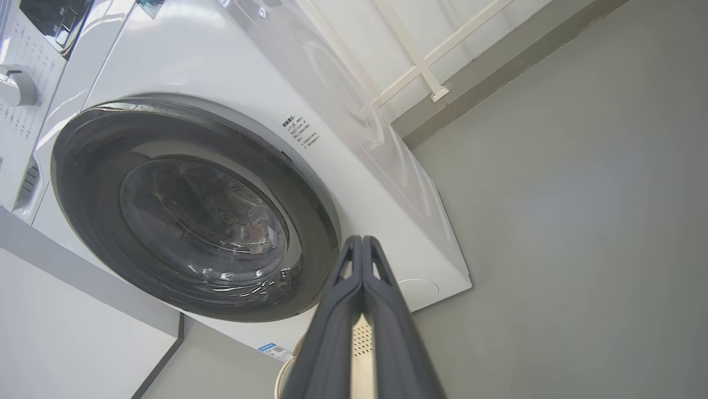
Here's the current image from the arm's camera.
The z-distance from the camera to the spot at pixel <538, 114> is 0.78 m.
Measured from the camera, the spot at pixel <205, 275> is 0.55 m away.
Taking depth into account, the spot at pixel <205, 275> and the spot at pixel <168, 373> are 1.34 m apart.
Of the spot at pixel <286, 78> and the spot at pixel <582, 42>, the one nearer the lens is the spot at pixel <286, 78>.
The camera sees the spot at pixel <206, 242> at a depth of 0.58 m.
